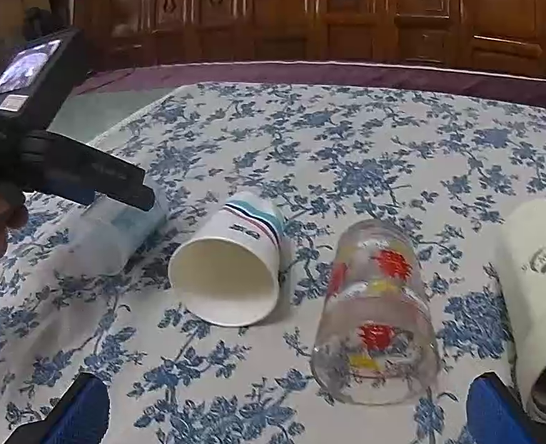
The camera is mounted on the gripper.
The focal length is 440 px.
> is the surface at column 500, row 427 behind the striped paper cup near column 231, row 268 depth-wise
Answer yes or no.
no
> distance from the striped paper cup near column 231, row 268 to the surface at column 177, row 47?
approx 1508 millimeters
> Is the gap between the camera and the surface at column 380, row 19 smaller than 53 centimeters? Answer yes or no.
no
